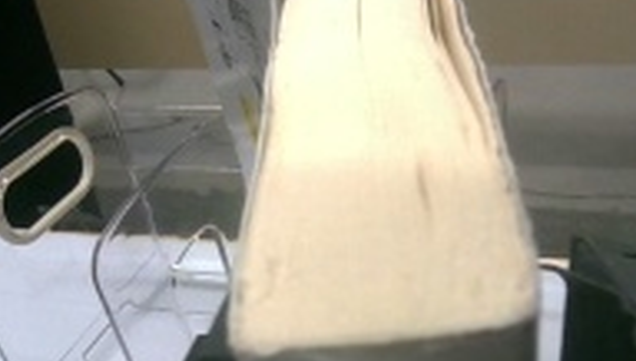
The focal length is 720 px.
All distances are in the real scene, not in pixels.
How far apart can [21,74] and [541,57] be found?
42.50 inches

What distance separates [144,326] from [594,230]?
55.38 inches

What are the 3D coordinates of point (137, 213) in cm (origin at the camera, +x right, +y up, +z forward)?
(-8.5, -1.7, 35.4)

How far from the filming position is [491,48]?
5.158 ft

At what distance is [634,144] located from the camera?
73.61 inches

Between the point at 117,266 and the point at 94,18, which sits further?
the point at 94,18

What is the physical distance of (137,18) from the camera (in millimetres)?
1813

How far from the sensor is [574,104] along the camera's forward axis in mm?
2132

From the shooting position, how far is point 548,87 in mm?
2252

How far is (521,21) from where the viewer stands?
59.79 inches

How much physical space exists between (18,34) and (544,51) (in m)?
1.070

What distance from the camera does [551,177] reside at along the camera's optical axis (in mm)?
1789

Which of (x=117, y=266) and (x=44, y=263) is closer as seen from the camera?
(x=117, y=266)

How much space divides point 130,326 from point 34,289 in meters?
0.084

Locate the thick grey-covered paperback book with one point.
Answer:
[389, 256]

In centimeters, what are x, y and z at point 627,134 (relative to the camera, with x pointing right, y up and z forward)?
(84.9, 12.7, 192.3)

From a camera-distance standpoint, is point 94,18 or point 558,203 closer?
point 558,203

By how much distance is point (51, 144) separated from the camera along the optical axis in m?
0.402
